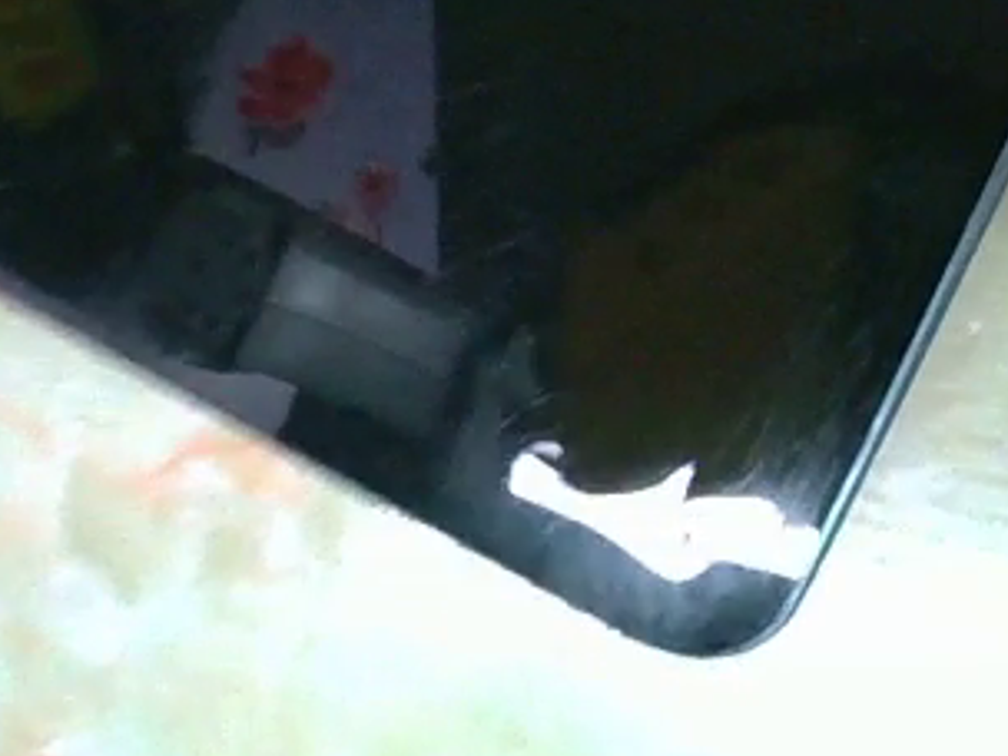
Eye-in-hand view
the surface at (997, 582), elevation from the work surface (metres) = 0.000
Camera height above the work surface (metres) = 0.112
